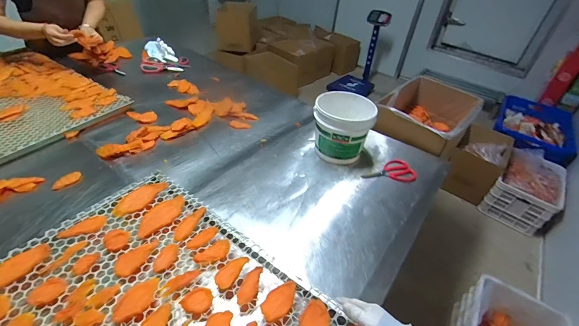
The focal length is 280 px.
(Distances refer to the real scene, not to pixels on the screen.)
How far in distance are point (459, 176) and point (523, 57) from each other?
1.256 metres

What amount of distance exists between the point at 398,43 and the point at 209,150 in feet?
7.629

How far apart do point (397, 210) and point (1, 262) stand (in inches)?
36.62

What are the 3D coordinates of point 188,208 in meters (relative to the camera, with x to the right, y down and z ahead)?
(-0.259, 0.117, 0.738)

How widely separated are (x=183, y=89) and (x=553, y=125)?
2.188 metres

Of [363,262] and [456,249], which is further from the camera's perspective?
[456,249]

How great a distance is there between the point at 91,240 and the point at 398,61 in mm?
2711

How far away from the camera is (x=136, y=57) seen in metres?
1.403

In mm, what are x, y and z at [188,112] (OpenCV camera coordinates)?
(-382, -190, 1100)

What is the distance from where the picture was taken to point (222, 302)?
0.592 metres

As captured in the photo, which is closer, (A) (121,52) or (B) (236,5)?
(A) (121,52)

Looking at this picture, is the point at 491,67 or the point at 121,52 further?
the point at 491,67

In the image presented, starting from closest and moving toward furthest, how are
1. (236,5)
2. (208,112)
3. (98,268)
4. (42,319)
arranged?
(42,319) → (98,268) → (208,112) → (236,5)

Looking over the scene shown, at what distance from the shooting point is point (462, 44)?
2.289 m

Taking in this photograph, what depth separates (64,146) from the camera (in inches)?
36.24

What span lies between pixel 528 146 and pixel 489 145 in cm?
21.0

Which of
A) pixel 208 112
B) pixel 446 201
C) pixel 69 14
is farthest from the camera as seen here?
pixel 446 201

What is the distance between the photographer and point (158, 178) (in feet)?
2.669

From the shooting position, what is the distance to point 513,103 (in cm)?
188.3

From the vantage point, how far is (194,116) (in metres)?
1.083

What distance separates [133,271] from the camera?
616 millimetres

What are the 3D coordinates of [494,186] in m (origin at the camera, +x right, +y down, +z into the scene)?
(1.145, 0.131, 1.526)

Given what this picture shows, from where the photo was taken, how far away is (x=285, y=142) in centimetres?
101.8
